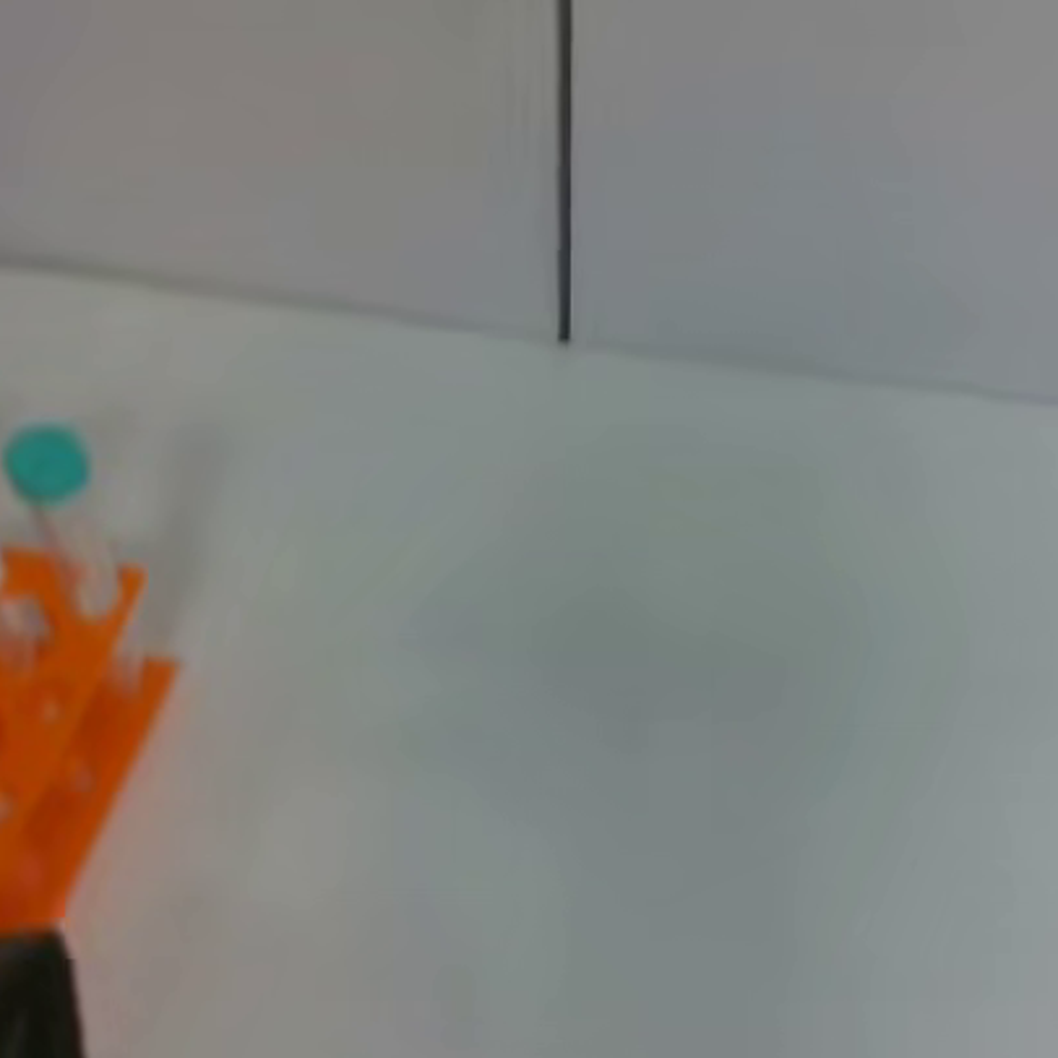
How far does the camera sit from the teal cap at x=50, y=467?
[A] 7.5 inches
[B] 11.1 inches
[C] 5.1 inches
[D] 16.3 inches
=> [D]
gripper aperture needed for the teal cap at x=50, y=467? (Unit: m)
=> 0.020 metres
